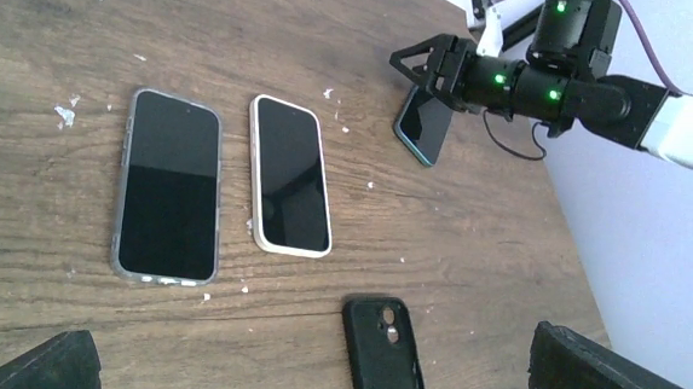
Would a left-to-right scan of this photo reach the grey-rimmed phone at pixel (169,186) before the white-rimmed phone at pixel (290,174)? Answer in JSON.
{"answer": "yes"}
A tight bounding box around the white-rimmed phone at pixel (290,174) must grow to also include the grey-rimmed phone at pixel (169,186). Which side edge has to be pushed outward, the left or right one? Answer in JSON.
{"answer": "left"}
